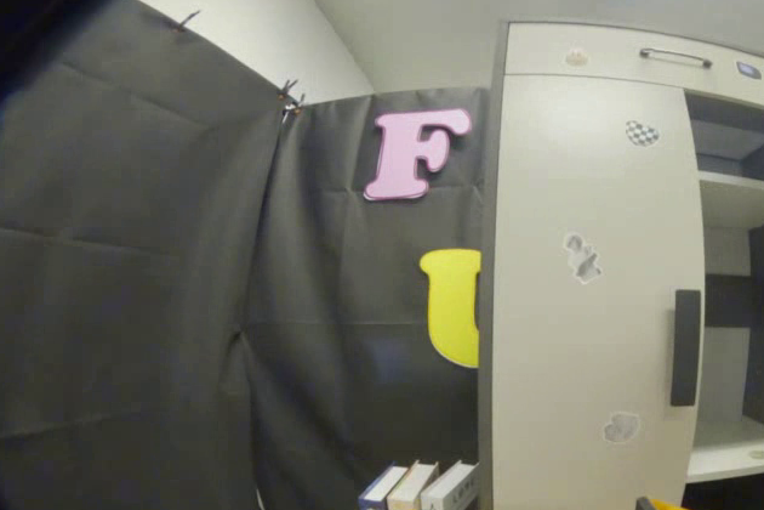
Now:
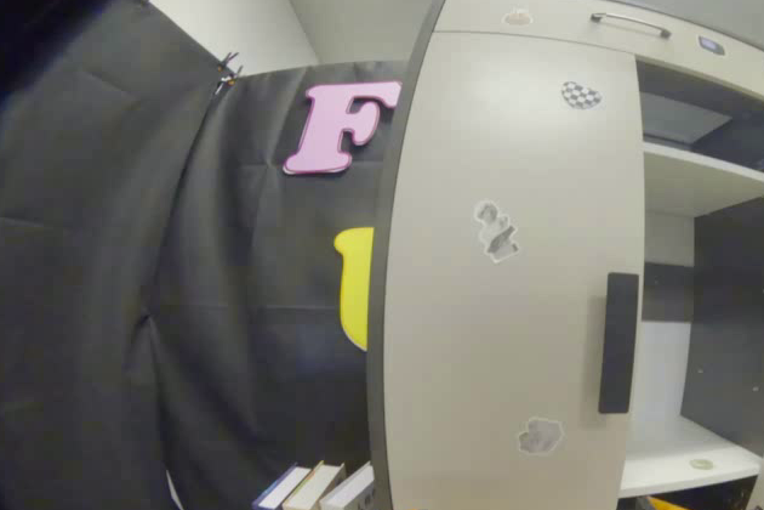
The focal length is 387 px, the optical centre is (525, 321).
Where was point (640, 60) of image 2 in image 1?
[688, 92]
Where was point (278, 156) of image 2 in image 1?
[357, 183]
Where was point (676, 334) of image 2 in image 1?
[736, 338]
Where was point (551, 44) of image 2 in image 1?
[609, 84]
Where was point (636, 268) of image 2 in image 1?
[698, 285]
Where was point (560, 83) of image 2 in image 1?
[623, 122]
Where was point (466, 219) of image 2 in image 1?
[556, 248]
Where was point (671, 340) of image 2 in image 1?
[732, 344]
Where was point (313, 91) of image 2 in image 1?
[382, 120]
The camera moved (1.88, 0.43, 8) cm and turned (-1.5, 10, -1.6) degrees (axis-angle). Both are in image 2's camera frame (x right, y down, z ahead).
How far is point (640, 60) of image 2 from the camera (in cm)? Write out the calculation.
Same point in image 1: (688, 92)
Lens distortion: too large to triangulate
Depth ≈ 39.3 cm
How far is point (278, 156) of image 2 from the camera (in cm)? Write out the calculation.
Same point in image 1: (357, 183)
Lens distortion: too large to triangulate
Depth ≈ 76.6 cm
